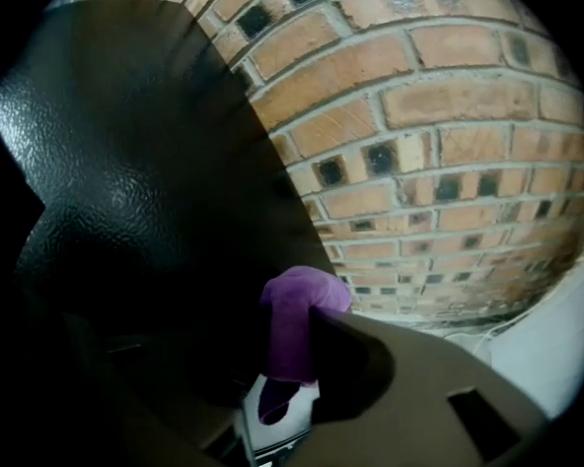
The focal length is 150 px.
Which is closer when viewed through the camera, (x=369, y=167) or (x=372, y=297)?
(x=369, y=167)

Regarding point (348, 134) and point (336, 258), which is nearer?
point (348, 134)

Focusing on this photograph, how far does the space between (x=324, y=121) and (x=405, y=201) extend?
0.545ft

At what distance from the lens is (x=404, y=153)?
150mm

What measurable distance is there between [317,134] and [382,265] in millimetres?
302

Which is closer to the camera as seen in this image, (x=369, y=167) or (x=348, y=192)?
(x=369, y=167)

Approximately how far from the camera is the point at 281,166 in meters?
0.210

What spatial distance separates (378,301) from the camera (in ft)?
1.440

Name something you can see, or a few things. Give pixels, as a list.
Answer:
- purple cloth [302,315]

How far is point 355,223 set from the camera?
0.853 feet

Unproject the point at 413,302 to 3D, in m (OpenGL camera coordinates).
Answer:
(0.390, -0.222, -0.374)

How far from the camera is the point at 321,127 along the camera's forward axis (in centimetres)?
16.9

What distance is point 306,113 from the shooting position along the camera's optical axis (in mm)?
162

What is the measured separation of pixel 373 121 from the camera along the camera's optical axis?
141 mm

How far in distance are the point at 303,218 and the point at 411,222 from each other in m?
0.186

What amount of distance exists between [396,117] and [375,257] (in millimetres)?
264

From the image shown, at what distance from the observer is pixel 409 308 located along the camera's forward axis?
1.334 feet

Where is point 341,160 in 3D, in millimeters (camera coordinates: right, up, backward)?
(71, 103, -192)
